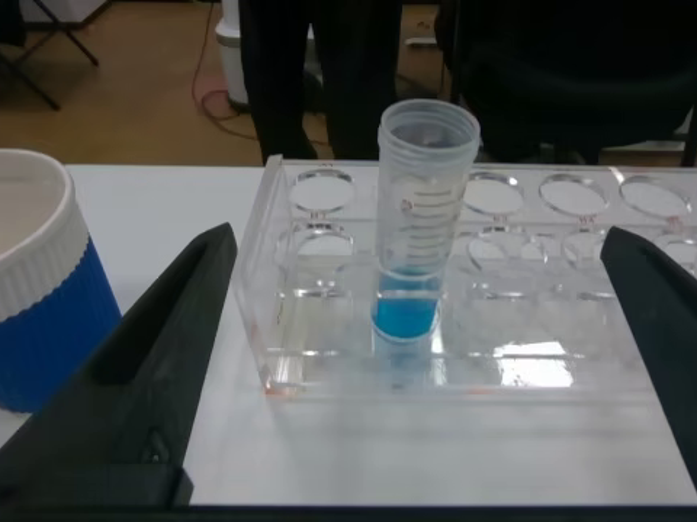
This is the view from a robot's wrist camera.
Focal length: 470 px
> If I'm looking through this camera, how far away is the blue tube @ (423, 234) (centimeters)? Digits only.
15.5
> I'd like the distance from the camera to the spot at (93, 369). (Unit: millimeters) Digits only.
86
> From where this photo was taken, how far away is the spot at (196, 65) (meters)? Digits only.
2.157
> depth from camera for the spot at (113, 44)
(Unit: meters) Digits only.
2.329
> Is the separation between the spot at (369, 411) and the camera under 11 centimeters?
no
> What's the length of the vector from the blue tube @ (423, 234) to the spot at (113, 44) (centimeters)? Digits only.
267.1
